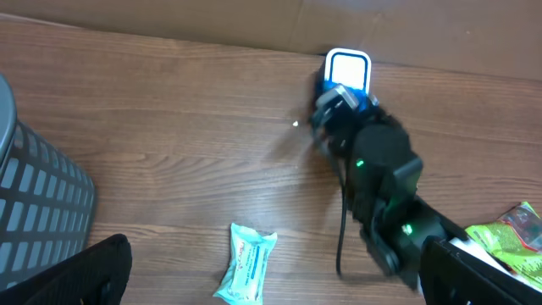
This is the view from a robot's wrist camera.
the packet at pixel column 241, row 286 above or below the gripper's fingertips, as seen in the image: below
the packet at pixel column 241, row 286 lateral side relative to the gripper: left
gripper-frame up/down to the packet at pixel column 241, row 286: 29.6 cm down
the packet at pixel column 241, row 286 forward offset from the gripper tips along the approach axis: 21.6 cm
